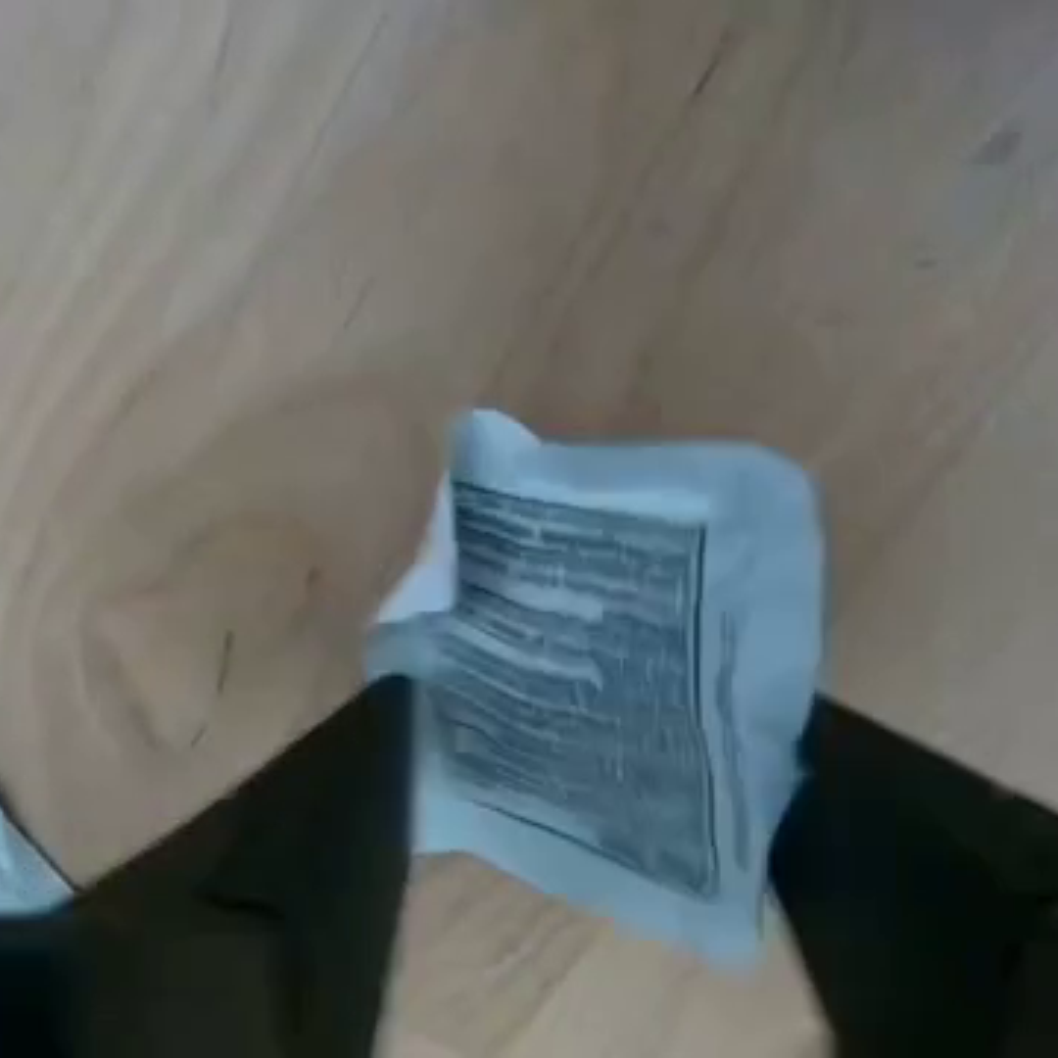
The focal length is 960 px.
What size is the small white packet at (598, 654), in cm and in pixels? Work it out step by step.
Actual size ≈ 4.7 cm
Endpoints: (542, 889), (650, 444)
Size in the image = √((650 - 542)² + (889 - 444)²) = 458 px
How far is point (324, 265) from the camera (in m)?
0.092
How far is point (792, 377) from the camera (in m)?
0.097
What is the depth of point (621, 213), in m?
0.092
